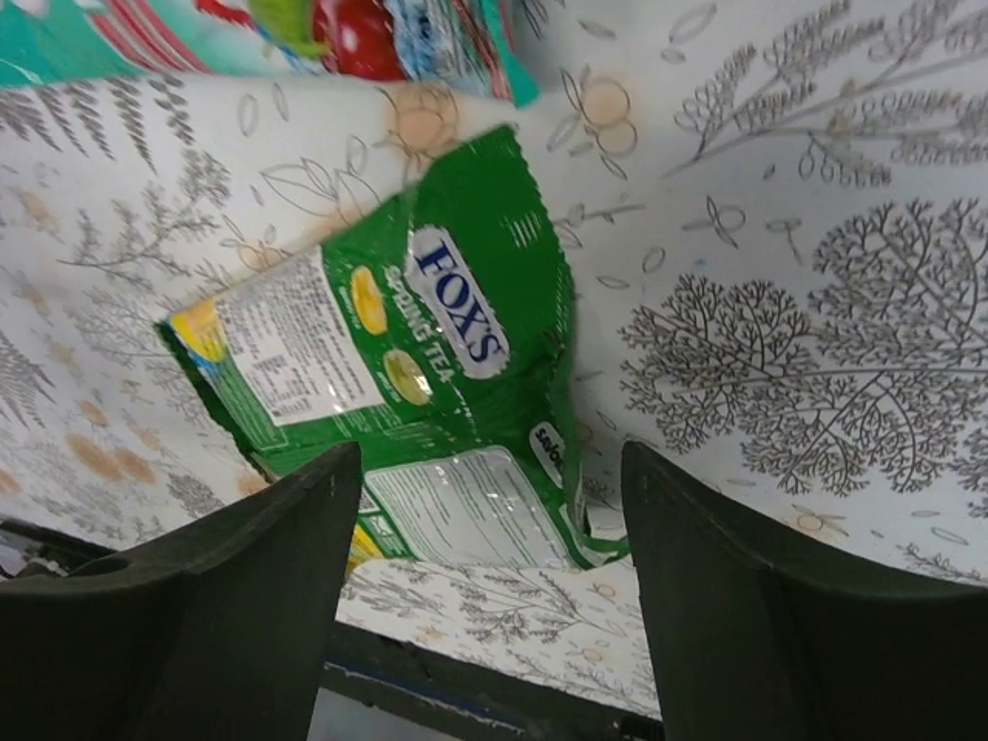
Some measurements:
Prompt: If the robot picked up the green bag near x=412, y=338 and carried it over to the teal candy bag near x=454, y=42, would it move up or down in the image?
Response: up

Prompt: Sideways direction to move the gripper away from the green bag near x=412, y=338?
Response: right

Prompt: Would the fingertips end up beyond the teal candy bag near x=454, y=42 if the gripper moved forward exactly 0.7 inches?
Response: no

